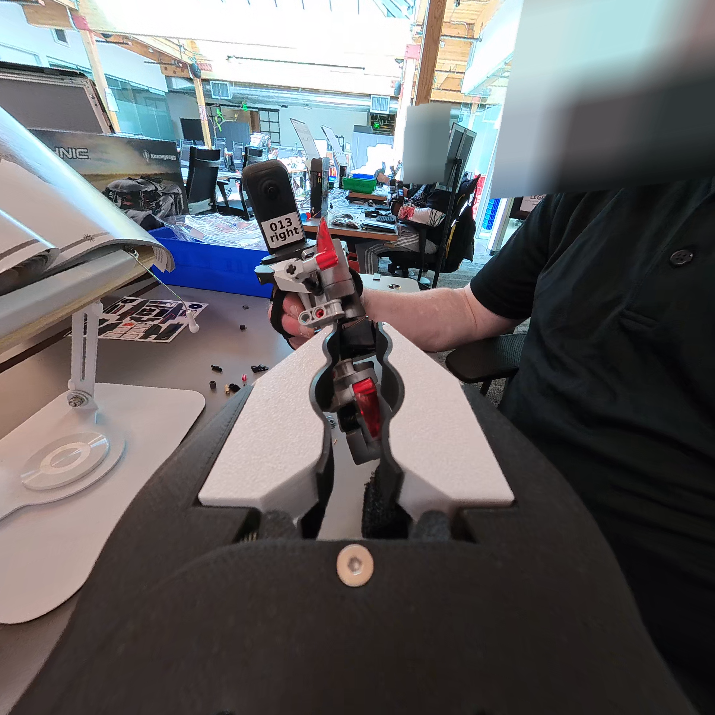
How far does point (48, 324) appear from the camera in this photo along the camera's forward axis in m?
0.206

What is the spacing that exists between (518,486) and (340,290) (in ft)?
0.371

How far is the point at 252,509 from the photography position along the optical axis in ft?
0.202

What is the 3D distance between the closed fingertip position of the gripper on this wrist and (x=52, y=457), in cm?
32.3

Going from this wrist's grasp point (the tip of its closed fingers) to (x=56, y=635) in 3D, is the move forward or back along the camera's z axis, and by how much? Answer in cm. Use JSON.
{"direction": "forward", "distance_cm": 3.6}

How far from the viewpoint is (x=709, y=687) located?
219 mm

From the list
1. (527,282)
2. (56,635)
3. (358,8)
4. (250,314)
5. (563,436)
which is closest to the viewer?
(56,635)

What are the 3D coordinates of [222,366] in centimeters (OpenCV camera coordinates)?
(-19.2, 1.4, 42.7)

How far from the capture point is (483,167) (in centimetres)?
440.0

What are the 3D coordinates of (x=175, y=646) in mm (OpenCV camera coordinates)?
(-25, 40, 41)

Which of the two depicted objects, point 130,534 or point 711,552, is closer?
point 130,534

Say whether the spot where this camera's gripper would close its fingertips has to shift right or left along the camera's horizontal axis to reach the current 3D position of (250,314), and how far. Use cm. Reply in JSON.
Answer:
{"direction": "left", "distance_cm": 20.3}

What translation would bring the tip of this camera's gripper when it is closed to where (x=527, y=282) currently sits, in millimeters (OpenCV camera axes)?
(238, -90, 269)

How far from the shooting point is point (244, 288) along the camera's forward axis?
0.626m

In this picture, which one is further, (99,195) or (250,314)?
(250,314)

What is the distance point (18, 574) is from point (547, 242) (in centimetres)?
58.8

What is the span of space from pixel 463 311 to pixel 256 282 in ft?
1.338

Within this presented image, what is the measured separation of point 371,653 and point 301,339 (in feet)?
0.936

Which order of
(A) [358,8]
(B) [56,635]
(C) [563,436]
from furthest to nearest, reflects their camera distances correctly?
1. (A) [358,8]
2. (C) [563,436]
3. (B) [56,635]

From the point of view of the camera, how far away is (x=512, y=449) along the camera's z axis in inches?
2.90

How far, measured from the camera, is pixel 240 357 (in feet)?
1.481

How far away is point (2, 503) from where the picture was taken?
0.794 feet

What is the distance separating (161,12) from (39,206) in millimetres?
6921

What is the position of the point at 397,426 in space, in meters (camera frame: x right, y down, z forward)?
(0.011, 0.018, 0.080)

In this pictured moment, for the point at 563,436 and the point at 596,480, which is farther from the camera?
the point at 563,436

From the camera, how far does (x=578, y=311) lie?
0.303 meters

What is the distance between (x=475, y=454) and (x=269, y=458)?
50 millimetres
